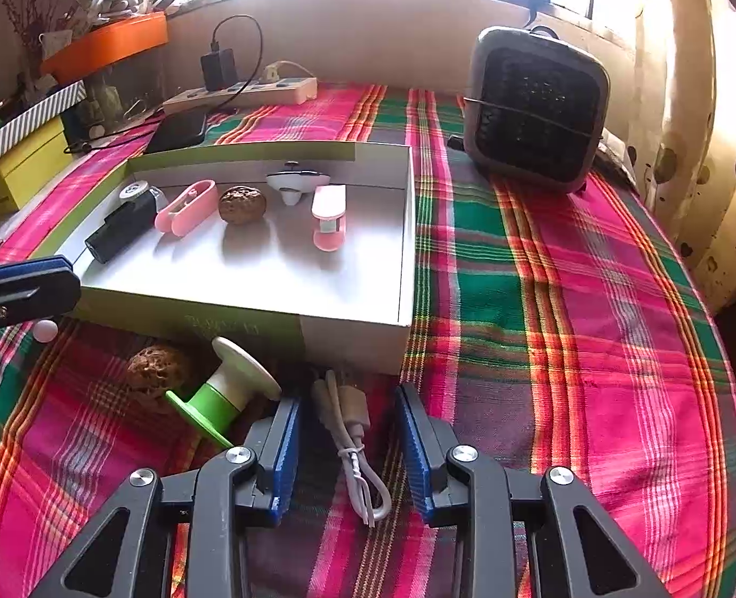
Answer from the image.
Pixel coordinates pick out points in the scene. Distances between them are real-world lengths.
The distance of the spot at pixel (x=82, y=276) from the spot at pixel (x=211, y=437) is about 0.18 metres.
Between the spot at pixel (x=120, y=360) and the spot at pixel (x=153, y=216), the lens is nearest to the spot at pixel (x=120, y=360).
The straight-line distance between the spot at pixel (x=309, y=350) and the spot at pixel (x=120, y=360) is 0.10 metres.
